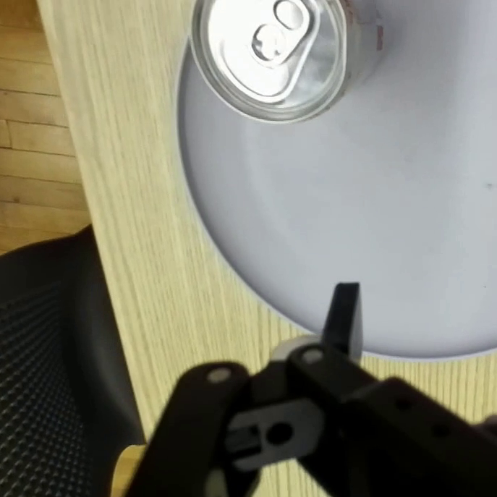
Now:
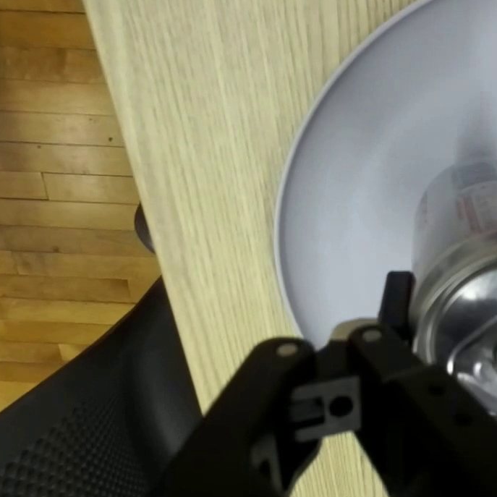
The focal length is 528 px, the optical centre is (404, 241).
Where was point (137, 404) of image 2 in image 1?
[74, 335]
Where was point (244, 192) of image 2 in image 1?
[154, 80]
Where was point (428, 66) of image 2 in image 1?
out of view
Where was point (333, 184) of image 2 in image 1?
hidden
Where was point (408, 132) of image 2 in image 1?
hidden
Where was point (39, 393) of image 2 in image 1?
out of view
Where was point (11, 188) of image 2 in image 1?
out of view
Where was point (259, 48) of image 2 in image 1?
out of view
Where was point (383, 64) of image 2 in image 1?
out of view
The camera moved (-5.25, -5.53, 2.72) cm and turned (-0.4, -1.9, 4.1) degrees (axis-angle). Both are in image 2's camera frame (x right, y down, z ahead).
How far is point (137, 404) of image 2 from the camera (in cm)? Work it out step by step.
Match in image 1: (74, 335)
Lens distortion: small
Without the rotation = (74, 335) rotated by (0.4, 1.9, -4.1) degrees = (105, 352)
Parallax in y = 352 - 404 = -52 px
Pixels from centre = 352 - 241 = 111 px
Depth = (focal length × move down - pixels from centre × move ahead) / parallax = (528 × (-5.53) - 111 × 2.72) / (-52) = (-2919.84 - 301.92) / (-52) = -3221.76 / (-52) = 62.0 cm
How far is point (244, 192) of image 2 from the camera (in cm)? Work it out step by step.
Match in image 1: (154, 80)
Lens distortion: small
Without the rotation = (154, 80) rotated by (0.4, 1.9, -4.1) degrees = (164, 96)
Parallax in y = 96 - 192 = -96 px
Pixels from centre = 96 - 241 = -145 px
Depth = (focal length × move down - pixels from centre × move ahead) / parallax = (528 × (-5.53) - (-145) × 2.72) / (-96) = (-2919.84 - (-394.4)) / (-96) = -2525.44 / (-96) = 26.3 cm
